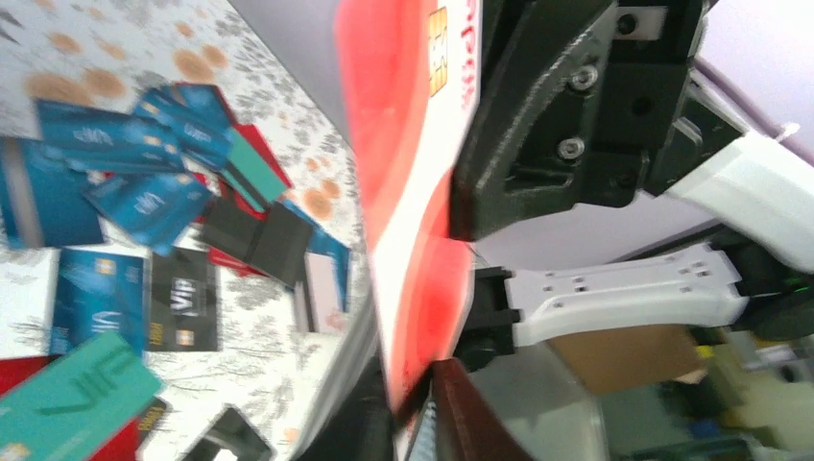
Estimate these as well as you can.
**Where along the depth axis is the black VIP card at (184, 316), counting from the camera?
Options: 7.2 cm | 31.5 cm | 66.0 cm | 15.1 cm**
31.5 cm

**relative position of the teal card at (69, 408) wrt fingertips in gripper coords
Options: right: 20.0 cm, up: 12.3 cm and forward: 9.8 cm | left: 20.0 cm, down: 12.3 cm and forward: 9.8 cm | right: 20.0 cm, down: 12.3 cm and forward: 9.8 cm | left: 20.0 cm, up: 12.3 cm and forward: 9.8 cm**
left: 20.0 cm, down: 12.3 cm and forward: 9.8 cm

**What's the along-axis gap between the gripper tips and the red card at (29, 367)?
Options: 37.1 cm | 10.5 cm | 19.8 cm | 5.6 cm**
10.5 cm

